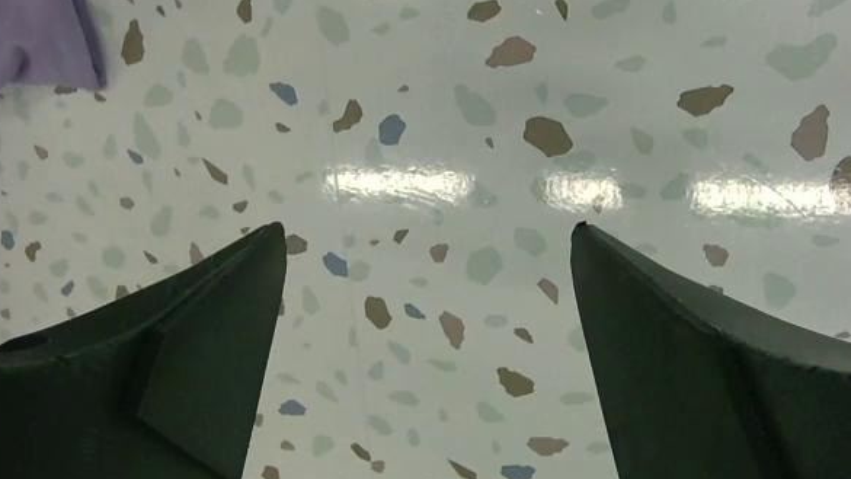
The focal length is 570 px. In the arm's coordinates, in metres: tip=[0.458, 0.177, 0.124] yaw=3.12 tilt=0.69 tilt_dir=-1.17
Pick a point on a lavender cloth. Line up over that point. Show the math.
Lavender cloth: pixel (24, 29)
Where the gripper would land: (509, 148)
Gap right in the picture: about -0.239 m
Gap up in the picture: about 0.051 m
Picture right, in the arm's axes = (cos(yaw), sin(yaw)) = (cos(3.12), sin(3.12)) = (-1.000, 0.022)
Picture up, in the arm's axes = (-sin(yaw), cos(yaw)) = (-0.022, -1.000)
Move = gap right * picture right + gap up * picture up = -0.239 * (-1.000, 0.022) + 0.051 * (-0.022, -1.000) = (0.238, -0.056) m
New position = tip + move = (0.458, 0.177) + (0.238, -0.056) = (0.696, 0.121) m
Distance to move = sqrt(0.238^2 + (-0.056)^2) = 0.244 m
Already lined up (within 0.02 m)? 0.244 >= 0.02, so no
